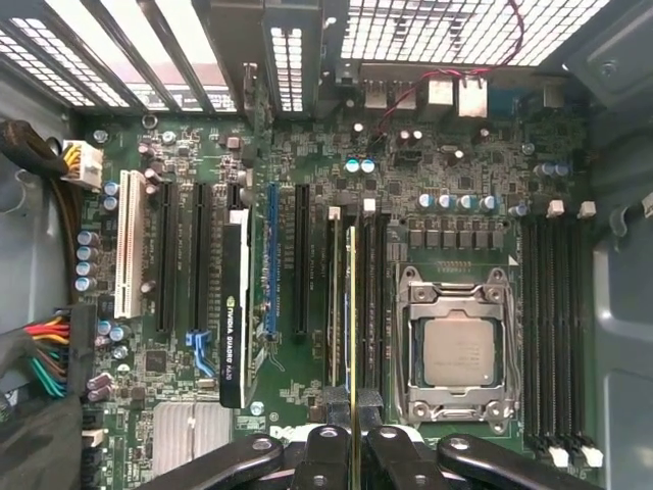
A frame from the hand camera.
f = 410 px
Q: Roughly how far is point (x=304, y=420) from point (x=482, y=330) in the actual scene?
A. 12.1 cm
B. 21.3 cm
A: A. 12.1 cm
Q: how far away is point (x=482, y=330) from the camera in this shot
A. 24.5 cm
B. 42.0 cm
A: A. 24.5 cm
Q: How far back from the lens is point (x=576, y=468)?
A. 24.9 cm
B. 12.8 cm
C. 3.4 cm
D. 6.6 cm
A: A. 24.9 cm
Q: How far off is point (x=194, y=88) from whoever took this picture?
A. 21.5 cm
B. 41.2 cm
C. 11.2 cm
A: A. 21.5 cm
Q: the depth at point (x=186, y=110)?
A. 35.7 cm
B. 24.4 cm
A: B. 24.4 cm
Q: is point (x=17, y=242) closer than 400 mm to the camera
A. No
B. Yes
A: B. Yes
